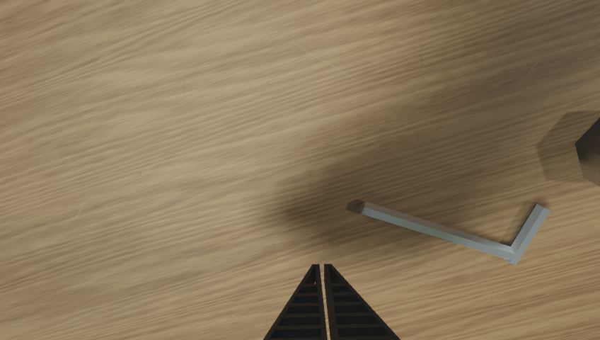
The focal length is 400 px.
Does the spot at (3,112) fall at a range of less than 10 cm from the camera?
no
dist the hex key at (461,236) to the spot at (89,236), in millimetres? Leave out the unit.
184
